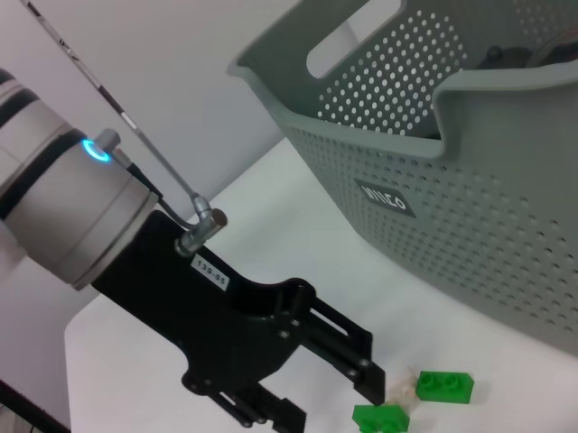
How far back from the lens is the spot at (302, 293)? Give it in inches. 11.6 inches
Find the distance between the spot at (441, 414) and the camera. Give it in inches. 12.9 inches
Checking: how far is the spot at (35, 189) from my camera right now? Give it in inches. 9.6 inches
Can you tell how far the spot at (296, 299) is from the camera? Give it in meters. 0.292 meters
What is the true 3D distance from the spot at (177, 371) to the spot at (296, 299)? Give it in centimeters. 26.9 centimeters
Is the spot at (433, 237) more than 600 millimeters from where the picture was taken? no
